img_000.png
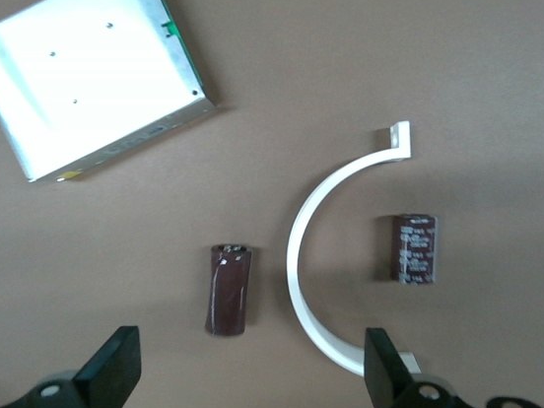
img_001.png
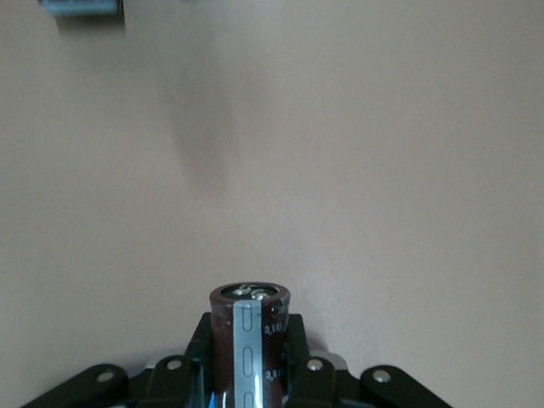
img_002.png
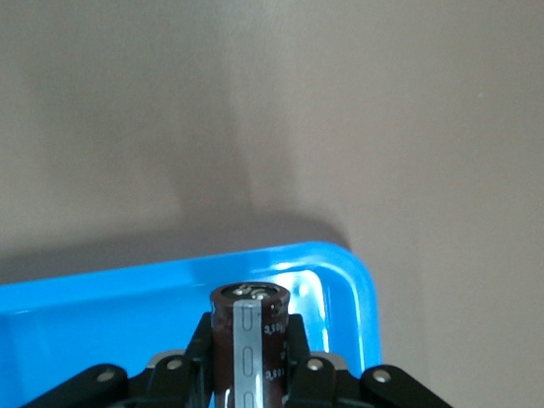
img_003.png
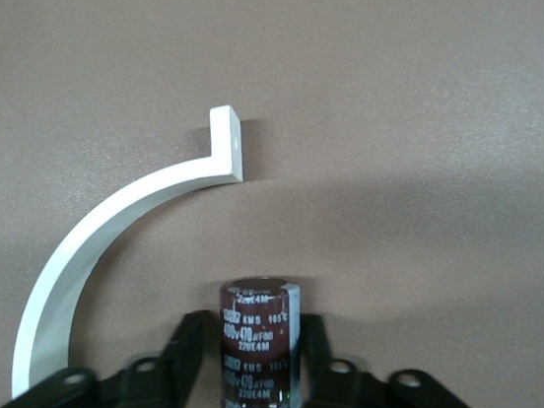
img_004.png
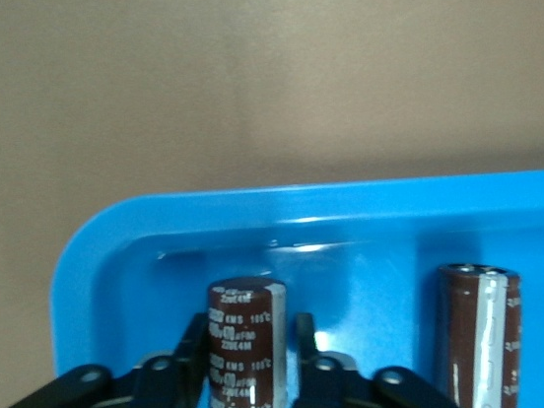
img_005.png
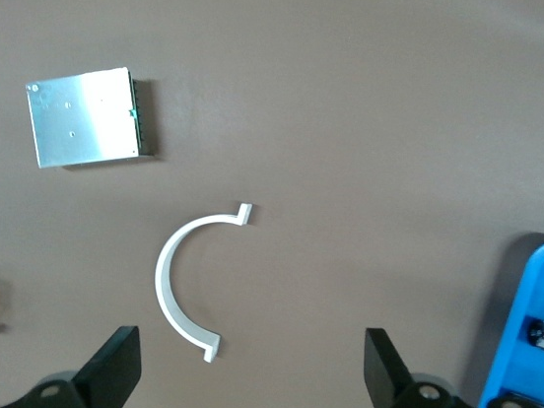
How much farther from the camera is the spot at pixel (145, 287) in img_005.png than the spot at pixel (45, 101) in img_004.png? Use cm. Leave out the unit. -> 33.8
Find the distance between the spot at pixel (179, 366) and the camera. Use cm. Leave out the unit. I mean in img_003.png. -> 12.9
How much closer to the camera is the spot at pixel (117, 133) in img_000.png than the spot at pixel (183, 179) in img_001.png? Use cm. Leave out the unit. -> 5.0
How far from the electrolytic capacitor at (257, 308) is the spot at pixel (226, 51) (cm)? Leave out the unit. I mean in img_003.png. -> 10.4
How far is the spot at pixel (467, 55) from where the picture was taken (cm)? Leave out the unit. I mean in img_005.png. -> 40.6
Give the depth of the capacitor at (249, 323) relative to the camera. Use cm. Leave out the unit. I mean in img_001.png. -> 12.5
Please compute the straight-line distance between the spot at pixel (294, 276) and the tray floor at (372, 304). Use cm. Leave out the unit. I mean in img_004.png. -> 3.5
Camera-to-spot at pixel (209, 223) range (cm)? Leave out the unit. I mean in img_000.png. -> 29.0
